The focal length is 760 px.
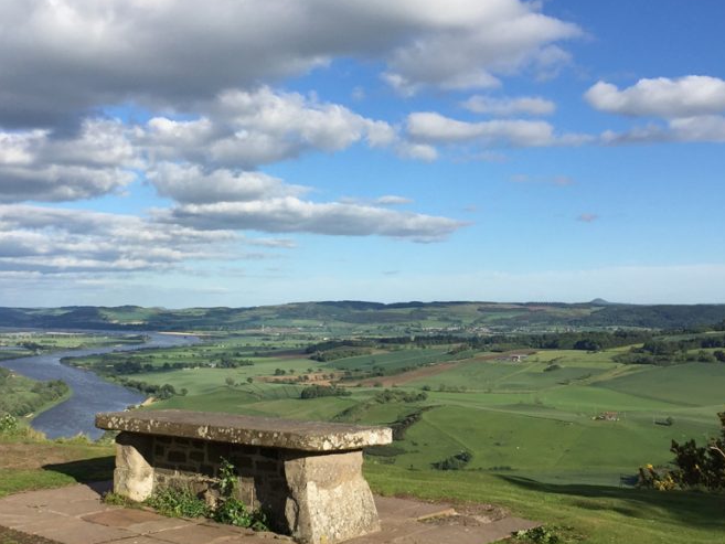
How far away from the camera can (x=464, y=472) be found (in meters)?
18.7

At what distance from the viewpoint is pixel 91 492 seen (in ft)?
40.8

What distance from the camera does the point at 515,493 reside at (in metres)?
14.1

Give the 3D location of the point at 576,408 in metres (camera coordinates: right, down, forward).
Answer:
(19.45, 12.61, 71.02)

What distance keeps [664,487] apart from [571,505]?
8.95 metres

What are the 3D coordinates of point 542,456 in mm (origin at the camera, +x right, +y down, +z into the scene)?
(12022, 12474, 52008)

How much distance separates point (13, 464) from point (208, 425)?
20.4 ft

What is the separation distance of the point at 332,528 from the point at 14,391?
7301 cm

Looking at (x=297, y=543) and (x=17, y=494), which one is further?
(x=17, y=494)

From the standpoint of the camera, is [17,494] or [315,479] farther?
[17,494]

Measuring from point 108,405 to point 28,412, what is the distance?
7344mm

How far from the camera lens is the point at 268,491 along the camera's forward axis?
10601 millimetres

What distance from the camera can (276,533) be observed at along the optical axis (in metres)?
10.2

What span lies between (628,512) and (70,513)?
9.12 meters

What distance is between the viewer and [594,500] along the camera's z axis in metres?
14.2

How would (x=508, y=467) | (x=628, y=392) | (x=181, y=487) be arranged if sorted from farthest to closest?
(x=628, y=392) → (x=508, y=467) → (x=181, y=487)

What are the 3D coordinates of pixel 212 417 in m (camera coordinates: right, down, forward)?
(-2.42, 2.35, 11.97)

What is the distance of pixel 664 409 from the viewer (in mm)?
71058

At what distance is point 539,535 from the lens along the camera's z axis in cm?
1032

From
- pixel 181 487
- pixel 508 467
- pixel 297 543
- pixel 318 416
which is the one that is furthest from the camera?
pixel 318 416

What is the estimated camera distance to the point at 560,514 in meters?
11.8

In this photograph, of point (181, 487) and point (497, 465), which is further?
point (497, 465)

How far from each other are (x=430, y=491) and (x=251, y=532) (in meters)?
4.11
